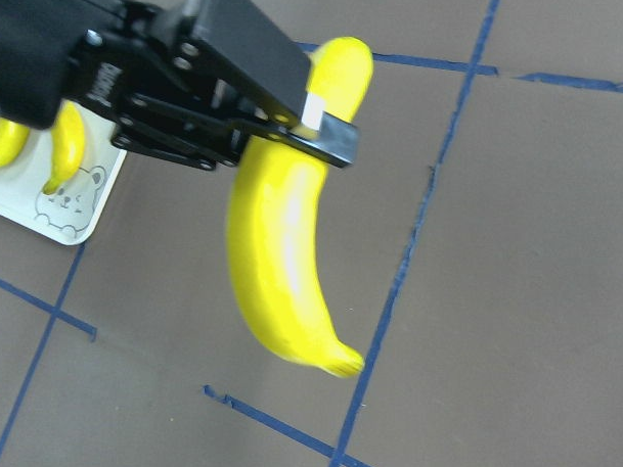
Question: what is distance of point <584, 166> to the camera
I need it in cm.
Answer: 41.5 centimetres

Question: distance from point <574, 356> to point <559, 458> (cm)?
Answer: 8.2 centimetres

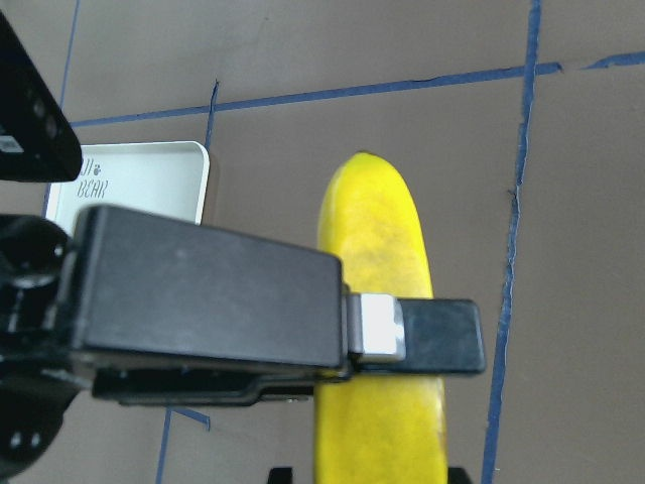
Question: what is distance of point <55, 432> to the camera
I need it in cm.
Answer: 12.6 centimetres

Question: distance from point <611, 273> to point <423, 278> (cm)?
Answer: 29.9 centimetres

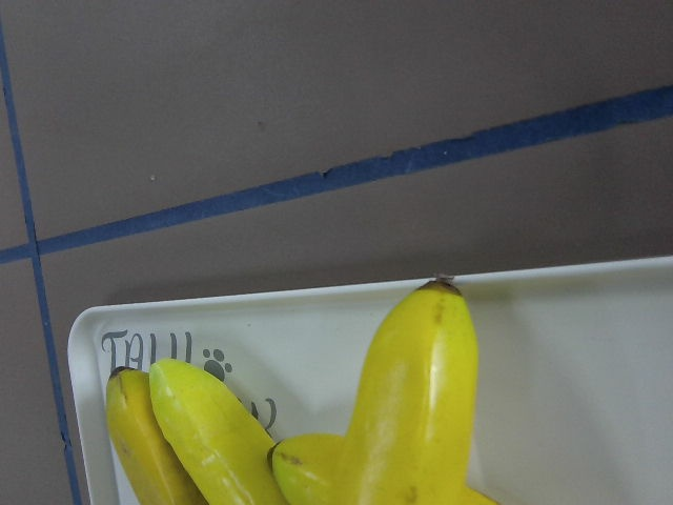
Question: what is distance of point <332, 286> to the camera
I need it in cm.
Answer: 21.8 centimetres

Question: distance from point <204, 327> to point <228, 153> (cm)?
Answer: 9.5 centimetres

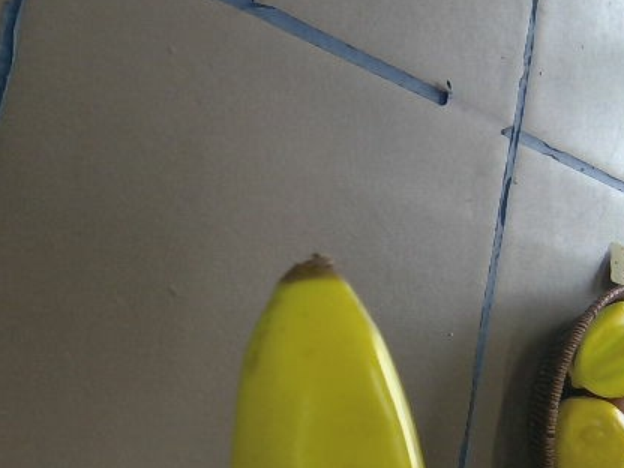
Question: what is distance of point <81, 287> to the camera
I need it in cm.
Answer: 33.7 centimetres

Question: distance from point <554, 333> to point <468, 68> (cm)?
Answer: 25.8 centimetres

